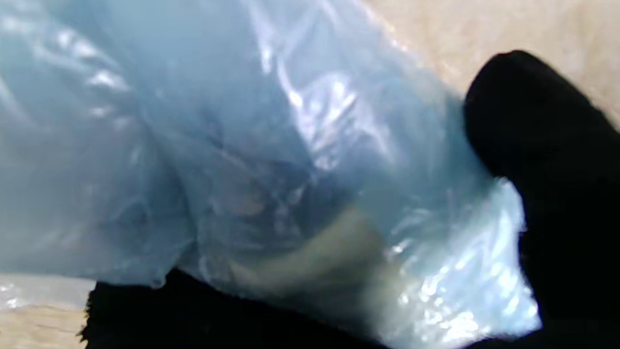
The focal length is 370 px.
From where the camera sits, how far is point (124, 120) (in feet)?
0.33

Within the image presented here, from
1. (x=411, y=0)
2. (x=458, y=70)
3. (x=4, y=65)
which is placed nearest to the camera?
(x=4, y=65)

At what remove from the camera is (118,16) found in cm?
8.7

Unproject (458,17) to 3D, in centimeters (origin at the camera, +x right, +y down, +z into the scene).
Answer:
(4.8, -5.2, 12.4)

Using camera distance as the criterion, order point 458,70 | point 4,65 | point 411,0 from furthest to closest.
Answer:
point 458,70 → point 411,0 → point 4,65

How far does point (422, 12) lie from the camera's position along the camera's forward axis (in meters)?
0.12

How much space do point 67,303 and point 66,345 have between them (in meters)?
0.05

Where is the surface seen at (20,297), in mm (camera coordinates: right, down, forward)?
(-133, 57, 158)

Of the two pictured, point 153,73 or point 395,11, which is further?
point 395,11

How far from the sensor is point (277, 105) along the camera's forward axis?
9.8 cm

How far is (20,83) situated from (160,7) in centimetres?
4.3

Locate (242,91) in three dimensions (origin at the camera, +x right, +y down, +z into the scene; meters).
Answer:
(-0.018, -0.022, 0.096)

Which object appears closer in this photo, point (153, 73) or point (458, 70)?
point (153, 73)

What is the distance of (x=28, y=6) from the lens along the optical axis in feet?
0.27

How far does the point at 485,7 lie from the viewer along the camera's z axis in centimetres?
12.4

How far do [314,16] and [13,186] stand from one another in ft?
0.34

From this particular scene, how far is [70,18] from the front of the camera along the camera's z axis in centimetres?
8.6

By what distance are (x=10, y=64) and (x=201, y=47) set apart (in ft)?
0.16

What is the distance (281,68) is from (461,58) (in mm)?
73

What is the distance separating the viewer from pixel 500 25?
13.0 cm

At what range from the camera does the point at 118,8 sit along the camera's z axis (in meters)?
0.09

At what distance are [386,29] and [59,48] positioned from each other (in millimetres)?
94
